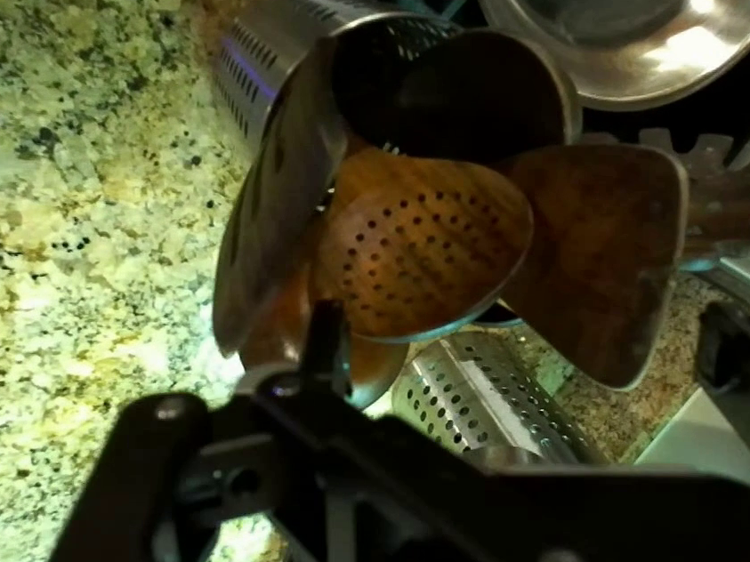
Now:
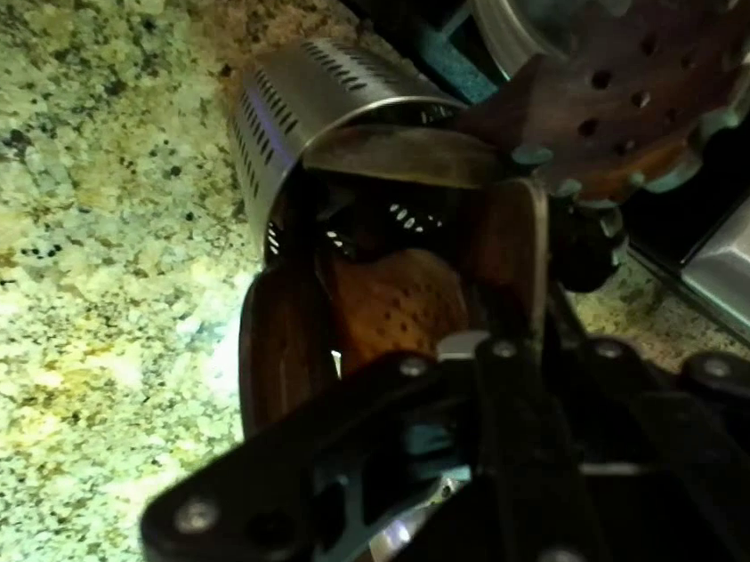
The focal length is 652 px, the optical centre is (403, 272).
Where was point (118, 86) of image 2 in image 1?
[140, 81]
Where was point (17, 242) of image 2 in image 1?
[47, 236]
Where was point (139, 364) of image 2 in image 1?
[165, 350]
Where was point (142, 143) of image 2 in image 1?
[164, 135]
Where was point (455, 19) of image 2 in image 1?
[456, 2]
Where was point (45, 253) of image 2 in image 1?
[74, 246]
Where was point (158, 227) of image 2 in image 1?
[181, 215]
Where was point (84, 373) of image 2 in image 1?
[113, 362]
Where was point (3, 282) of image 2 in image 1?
[35, 276]
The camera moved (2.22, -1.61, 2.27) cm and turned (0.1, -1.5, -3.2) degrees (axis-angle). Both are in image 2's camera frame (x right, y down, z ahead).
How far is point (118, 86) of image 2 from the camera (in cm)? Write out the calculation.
In image 1: (140, 81)
Lens distortion: small
With the camera's turn undone = (140, 81) rotated by (-0.1, 1.5, 3.2) degrees = (171, 70)
Disparity in x = 171 − 118 = 53 px
Pixels from centre = 171 − 403 = -232 px
Depth = (focal length × move right − pixels from centre × move ahead) / disparity = (652 × 2.22 − (-232) × 2.27) / 53 = (1447.44 − (-526.64)) / 53 = 1974.08 / 53 = 37.2 cm
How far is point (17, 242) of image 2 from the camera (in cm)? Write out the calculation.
In image 1: (47, 236)
Lens distortion: small
With the camera's turn undone = (47, 236) rotated by (-0.1, 1.5, 3.2) degrees = (71, 219)
Disparity in x = 71 − 17 = 54 px
Pixels from centre = 71 − 403 = -332 px
Depth = (focal length × move right − pixels from centre × move ahead) / disparity = (652 × 2.22 − (-332) × 2.27) / 54 = (1447.44 − (-753.64)) / 54 = 2201.08 / 54 = 40.8 cm
